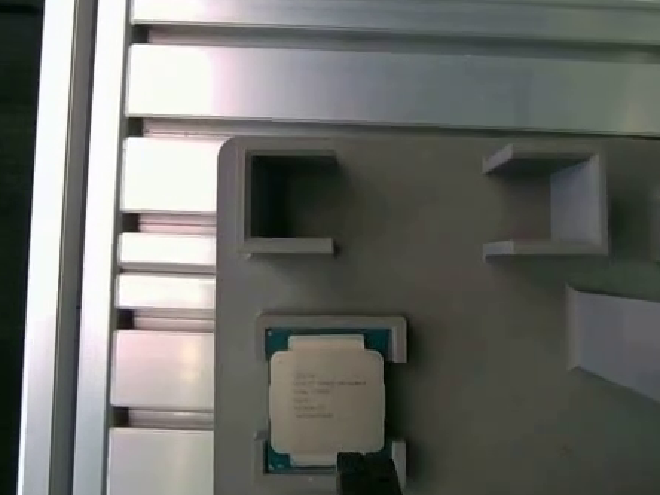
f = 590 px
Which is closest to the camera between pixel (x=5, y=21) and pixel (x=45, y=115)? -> Pixel (x=45, y=115).
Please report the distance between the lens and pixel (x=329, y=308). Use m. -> 0.236 metres.
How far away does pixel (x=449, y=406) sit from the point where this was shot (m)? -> 0.235 metres.
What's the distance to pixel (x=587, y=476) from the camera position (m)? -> 0.234 metres.
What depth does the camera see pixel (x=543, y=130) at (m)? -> 0.241 metres.
